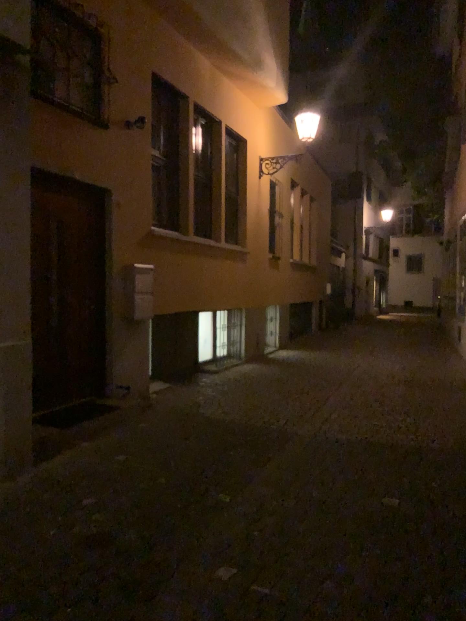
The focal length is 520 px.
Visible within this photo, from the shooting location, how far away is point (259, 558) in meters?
2.90

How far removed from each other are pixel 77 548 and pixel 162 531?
512mm

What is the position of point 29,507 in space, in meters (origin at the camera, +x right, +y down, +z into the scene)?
(-1.31, 1.31, 3.36)

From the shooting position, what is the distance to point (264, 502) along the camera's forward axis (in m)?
3.63

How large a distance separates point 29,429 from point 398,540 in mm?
2727

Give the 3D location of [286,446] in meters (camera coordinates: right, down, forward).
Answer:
(0.50, 1.32, 4.82)

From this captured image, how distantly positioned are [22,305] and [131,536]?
1.89 meters

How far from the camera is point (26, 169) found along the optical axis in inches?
154

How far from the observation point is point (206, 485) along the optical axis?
3.89 metres

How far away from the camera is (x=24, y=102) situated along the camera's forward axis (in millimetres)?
3717

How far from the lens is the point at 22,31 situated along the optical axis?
3859 mm

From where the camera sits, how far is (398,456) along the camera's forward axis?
455cm

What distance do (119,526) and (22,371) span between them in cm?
141

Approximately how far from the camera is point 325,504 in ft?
11.8

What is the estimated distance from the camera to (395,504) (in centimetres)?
357

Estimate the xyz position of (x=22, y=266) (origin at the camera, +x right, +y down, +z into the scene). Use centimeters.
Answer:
(-158, -28, 391)
